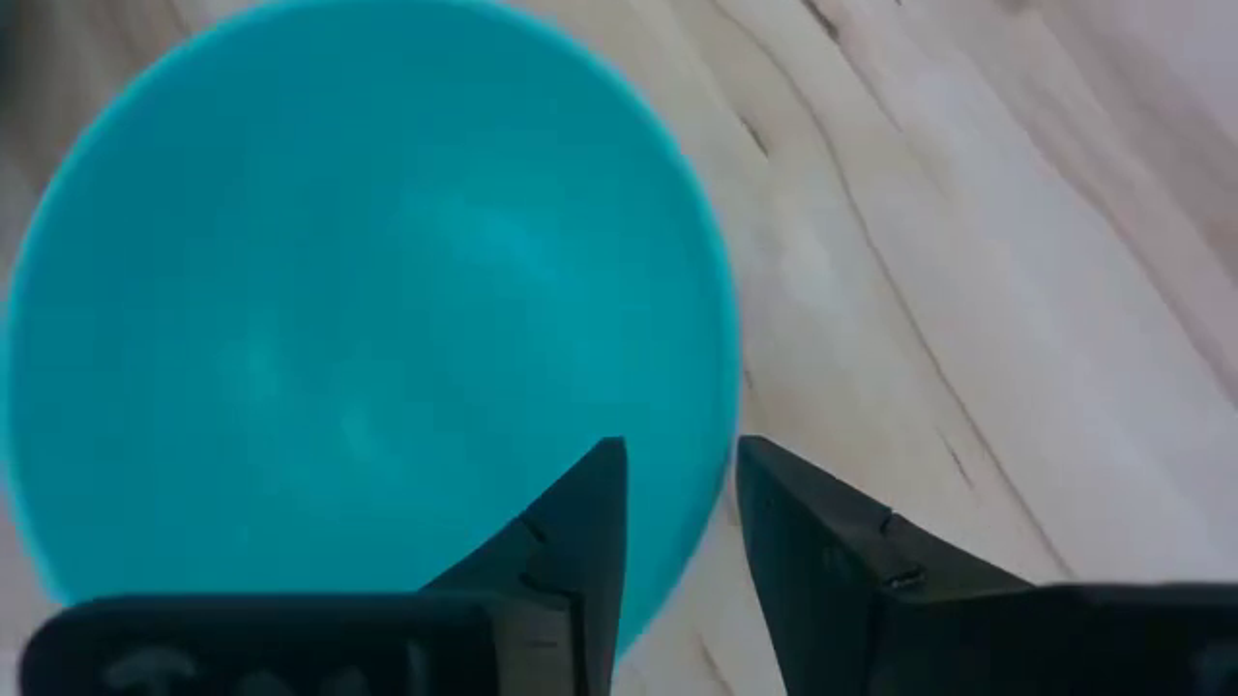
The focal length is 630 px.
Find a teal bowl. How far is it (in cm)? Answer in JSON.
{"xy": [372, 281], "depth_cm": 17.7}
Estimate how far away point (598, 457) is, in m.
0.09
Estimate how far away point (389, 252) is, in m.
0.17
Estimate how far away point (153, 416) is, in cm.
15.1
